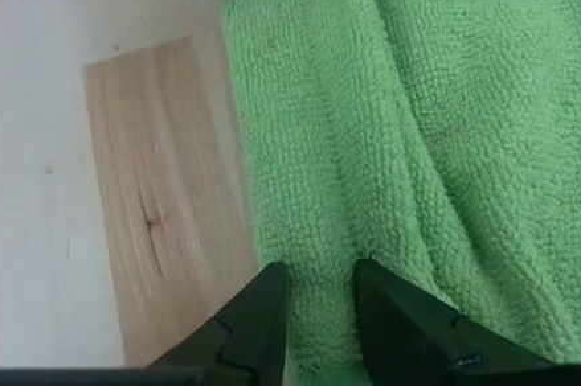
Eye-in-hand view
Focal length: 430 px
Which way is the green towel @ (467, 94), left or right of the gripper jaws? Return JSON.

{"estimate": "right"}

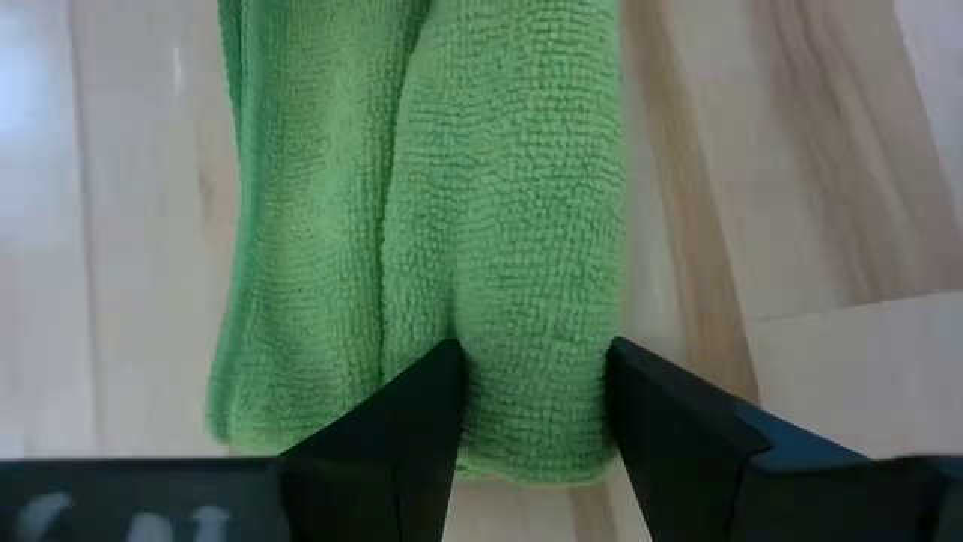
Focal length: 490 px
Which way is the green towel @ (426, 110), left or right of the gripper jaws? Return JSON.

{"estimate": "left"}

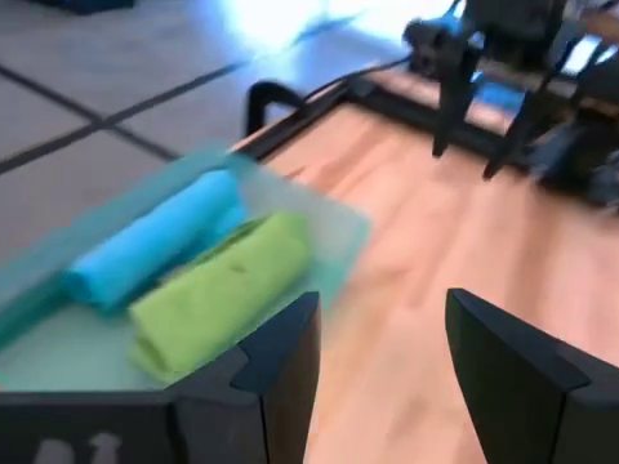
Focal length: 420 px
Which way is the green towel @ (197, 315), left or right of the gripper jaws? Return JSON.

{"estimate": "left"}

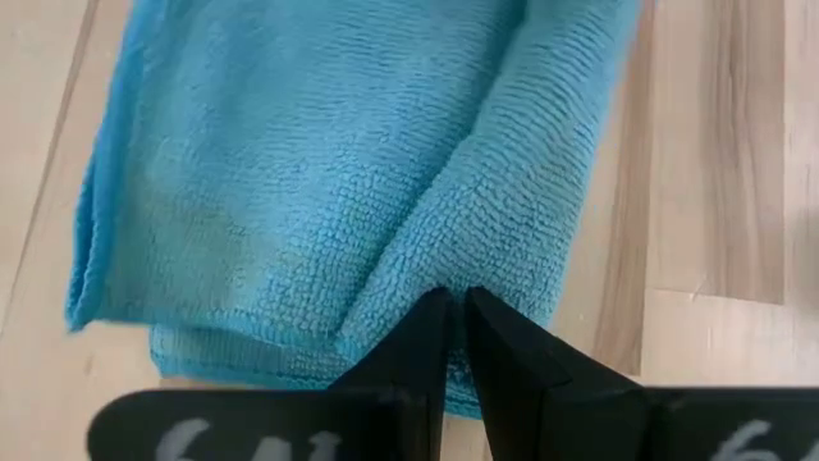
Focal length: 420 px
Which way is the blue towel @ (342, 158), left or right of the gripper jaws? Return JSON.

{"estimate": "left"}

